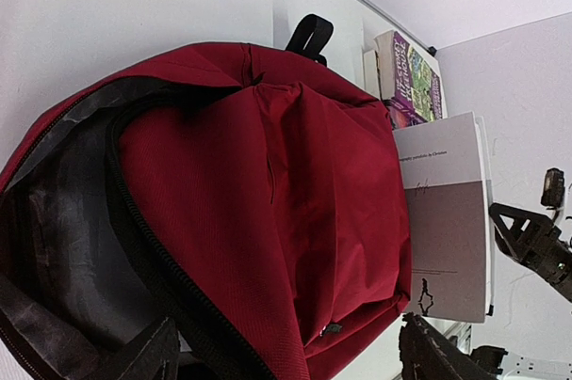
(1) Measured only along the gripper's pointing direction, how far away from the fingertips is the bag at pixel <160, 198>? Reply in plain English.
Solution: Along where the gripper points, the separation between its tips and the bag at pixel <160, 198> is 7.8 centimeters.
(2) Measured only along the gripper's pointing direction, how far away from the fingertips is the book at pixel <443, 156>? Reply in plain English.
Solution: Along where the gripper points, the separation between its tips and the book at pixel <443, 156> is 29.7 centimeters.
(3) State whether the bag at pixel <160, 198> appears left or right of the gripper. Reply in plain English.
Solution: With respect to the fingers, the bag at pixel <160, 198> is located on the left.
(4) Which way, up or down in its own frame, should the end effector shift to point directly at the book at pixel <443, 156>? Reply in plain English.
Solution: To aim directly at the book at pixel <443, 156>, the end effector must shift, in its own frame, down.
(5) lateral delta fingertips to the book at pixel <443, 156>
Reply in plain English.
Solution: Compared with the fingertips, the book at pixel <443, 156> sits off to the side by 19.4 centimeters to the right.
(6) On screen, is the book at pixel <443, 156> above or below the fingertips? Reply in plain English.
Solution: The book at pixel <443, 156> appears above the fingertips in the picture.
